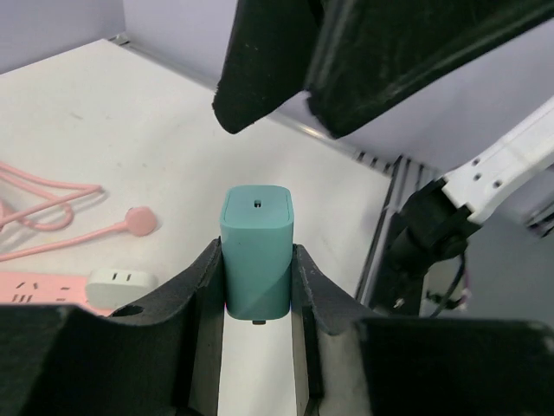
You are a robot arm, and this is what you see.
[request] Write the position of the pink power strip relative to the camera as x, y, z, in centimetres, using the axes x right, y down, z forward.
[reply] (-25.9, 8.1, 34.2)
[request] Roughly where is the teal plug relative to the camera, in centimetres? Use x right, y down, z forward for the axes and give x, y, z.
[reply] (-0.7, 0.4, 12.1)
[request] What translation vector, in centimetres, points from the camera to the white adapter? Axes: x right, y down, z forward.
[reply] (-15.4, 7.3, 31.7)
